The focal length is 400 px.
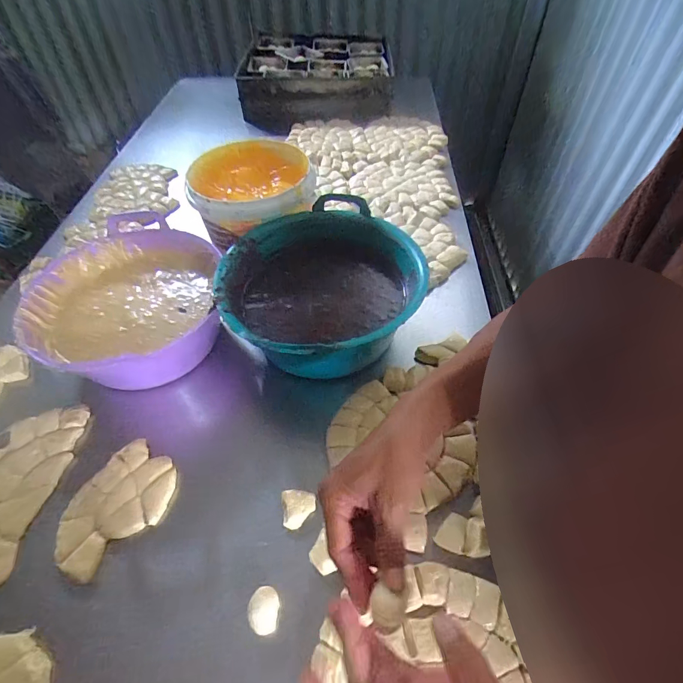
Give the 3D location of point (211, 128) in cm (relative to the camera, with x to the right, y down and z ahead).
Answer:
(-43.4, -71.3, 133.3)

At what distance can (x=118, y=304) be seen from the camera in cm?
62.5

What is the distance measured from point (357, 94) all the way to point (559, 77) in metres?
0.74

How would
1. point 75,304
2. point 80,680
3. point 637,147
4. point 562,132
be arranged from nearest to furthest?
point 80,680 < point 75,304 < point 637,147 < point 562,132

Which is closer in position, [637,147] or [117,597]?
[117,597]

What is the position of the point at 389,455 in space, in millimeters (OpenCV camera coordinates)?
(39, 92, 320)

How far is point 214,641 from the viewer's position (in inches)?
17.03

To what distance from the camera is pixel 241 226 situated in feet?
2.20

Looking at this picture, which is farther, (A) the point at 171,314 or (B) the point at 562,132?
(B) the point at 562,132

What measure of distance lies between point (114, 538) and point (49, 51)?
218.6 centimetres

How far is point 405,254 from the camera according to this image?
24.69 inches

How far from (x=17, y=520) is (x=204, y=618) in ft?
0.86

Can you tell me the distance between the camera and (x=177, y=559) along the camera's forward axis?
459 mm

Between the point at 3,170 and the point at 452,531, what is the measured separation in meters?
1.78

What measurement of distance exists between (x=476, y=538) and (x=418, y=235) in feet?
1.88

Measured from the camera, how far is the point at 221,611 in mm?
445

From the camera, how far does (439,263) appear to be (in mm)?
758

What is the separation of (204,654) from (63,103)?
2329mm

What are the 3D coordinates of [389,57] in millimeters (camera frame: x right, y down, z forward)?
(159, -947, 1329)

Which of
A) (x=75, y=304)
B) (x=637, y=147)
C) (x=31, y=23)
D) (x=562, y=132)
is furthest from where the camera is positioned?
(x=31, y=23)

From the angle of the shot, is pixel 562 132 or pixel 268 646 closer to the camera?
pixel 268 646

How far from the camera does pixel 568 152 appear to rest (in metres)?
1.34

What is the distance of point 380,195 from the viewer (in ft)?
2.97
